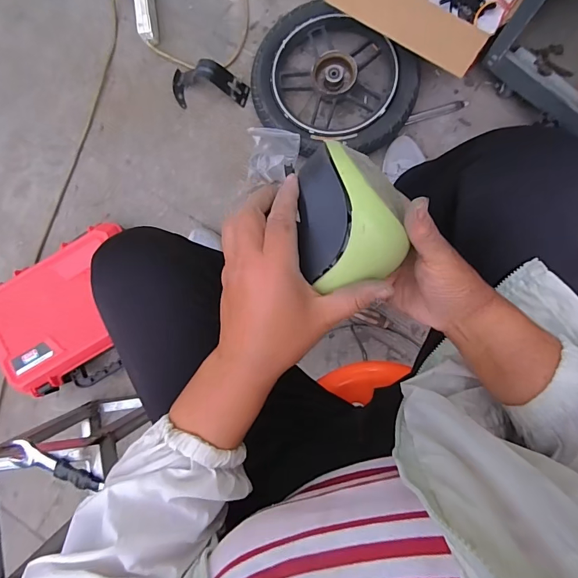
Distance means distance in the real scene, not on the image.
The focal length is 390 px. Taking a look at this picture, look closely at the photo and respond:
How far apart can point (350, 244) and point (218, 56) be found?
0.824m

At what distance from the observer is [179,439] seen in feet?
0.943

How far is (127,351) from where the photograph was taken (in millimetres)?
427

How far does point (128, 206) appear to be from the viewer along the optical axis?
3.002 feet

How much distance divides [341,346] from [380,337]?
0.279 ft

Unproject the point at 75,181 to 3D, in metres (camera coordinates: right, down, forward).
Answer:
(-0.529, -0.268, 0.940)

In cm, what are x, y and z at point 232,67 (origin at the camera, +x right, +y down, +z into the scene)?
(-13.3, -52.5, 87.4)

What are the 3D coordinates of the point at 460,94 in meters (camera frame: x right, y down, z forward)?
(0.377, -0.429, 0.820)

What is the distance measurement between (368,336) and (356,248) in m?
0.595

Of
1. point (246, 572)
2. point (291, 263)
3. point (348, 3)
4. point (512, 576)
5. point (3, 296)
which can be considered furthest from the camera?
point (3, 296)

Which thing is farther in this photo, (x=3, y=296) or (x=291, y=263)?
(x=3, y=296)

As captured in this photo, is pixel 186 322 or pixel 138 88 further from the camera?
pixel 138 88

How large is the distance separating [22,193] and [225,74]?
587mm

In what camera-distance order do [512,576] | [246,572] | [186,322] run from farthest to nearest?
1. [186,322]
2. [246,572]
3. [512,576]

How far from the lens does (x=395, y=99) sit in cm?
78.1

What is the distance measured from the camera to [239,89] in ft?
2.811

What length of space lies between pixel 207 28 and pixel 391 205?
34.27 inches

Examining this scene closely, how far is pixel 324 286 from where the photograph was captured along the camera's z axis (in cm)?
29.5

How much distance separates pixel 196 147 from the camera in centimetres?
90.7

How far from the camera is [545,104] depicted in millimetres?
718

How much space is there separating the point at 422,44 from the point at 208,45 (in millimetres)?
497

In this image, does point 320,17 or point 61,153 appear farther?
point 61,153

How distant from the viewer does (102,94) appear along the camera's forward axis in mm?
923
